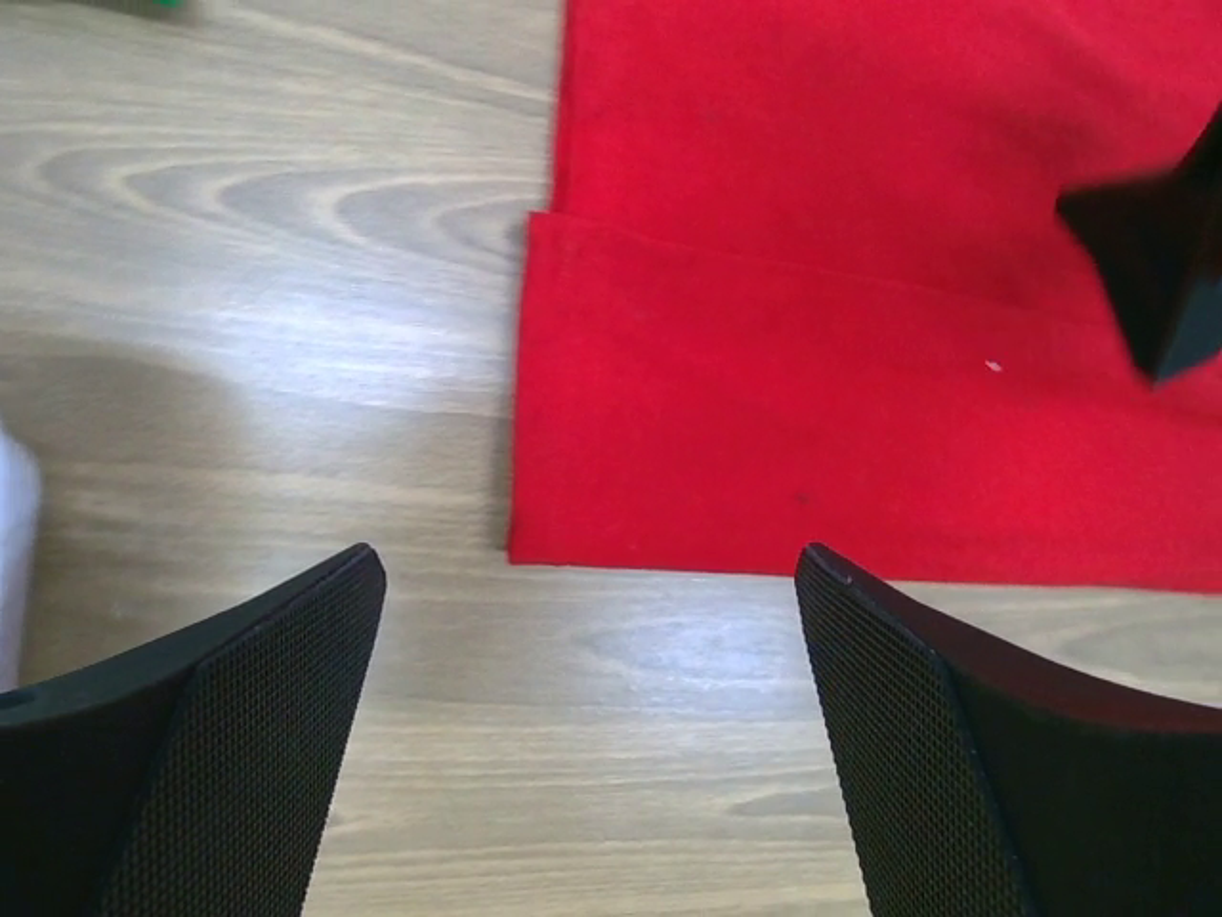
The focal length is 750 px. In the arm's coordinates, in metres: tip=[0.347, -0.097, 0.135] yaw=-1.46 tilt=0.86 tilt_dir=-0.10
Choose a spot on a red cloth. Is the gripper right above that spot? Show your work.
Red cloth: at (816, 319)
Where the gripper would land: (519, 497)
Gap right in the picture ~ 0.116 m
Gap up in the picture ~ 0.066 m
Picture right, in the arm's axes = (cos(yaw), sin(yaw)) = (cos(-1.46), sin(-1.46)) = (0.111, -0.994)
Picture up, in the arm's axes = (-sin(yaw), cos(yaw)) = (0.994, 0.111)
Move = gap right * picture right + gap up * picture up = 0.116 * (0.111, -0.994) + 0.066 * (0.994, 0.111) = (0.078, -0.108) m
New position = tip + move = (0.347, -0.097) + (0.078, -0.108) = (0.425, -0.205) m
Length of the move = sqrt(0.078**2 + (-0.108)**2) = 0.133 m
Lined up (within 0.02 m)? 0.133 >= 0.02, so no
